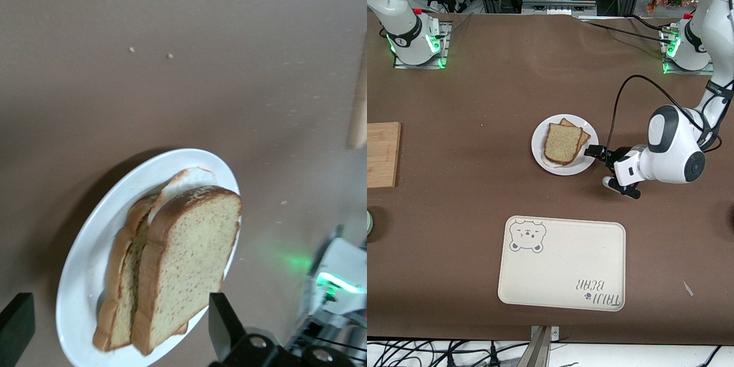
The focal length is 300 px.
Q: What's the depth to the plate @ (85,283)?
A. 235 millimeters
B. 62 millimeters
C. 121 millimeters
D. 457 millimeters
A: A.
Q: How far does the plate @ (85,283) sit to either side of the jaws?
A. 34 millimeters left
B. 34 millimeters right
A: A.
